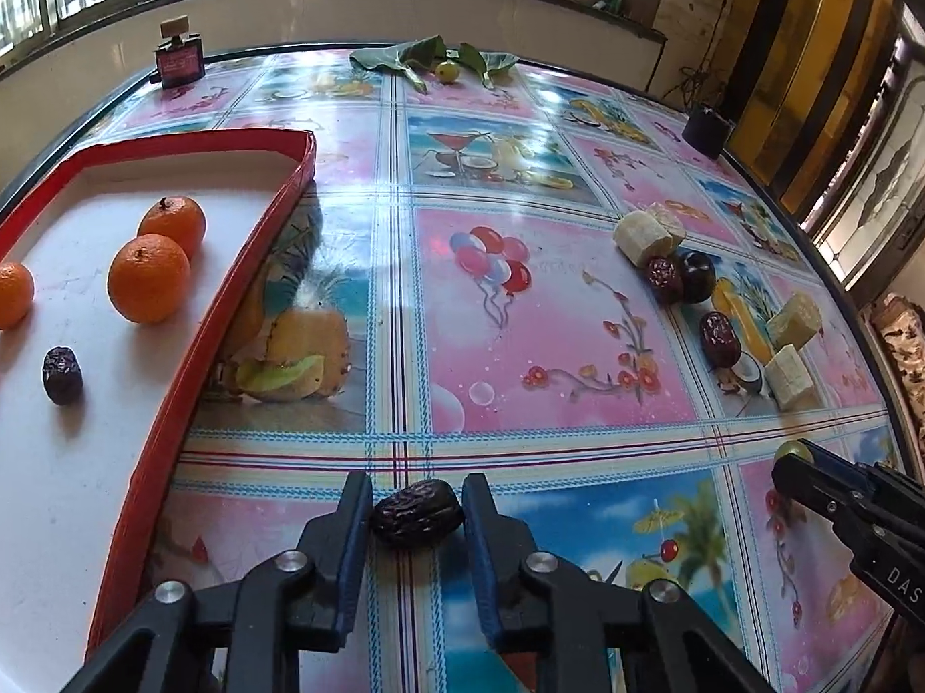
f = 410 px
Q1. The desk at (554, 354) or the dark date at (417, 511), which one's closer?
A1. the dark date

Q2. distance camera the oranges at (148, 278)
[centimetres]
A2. 12.1 cm

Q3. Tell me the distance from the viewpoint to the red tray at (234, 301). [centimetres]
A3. 13.4 cm

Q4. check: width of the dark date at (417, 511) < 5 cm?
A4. yep

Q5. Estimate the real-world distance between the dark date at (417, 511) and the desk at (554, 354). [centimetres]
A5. 8.6 cm

